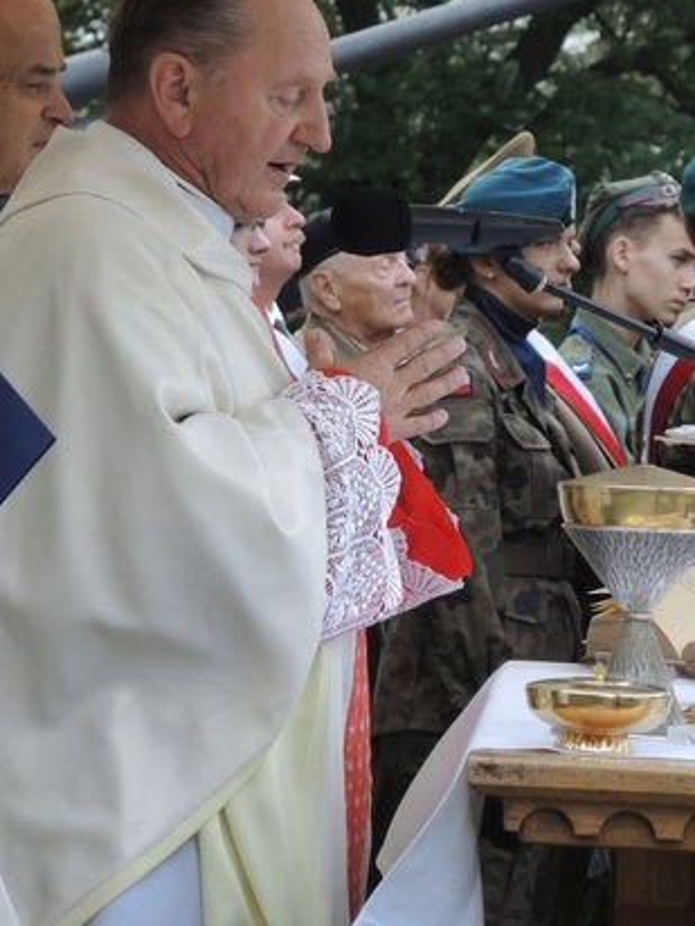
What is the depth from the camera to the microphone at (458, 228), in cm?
345.1
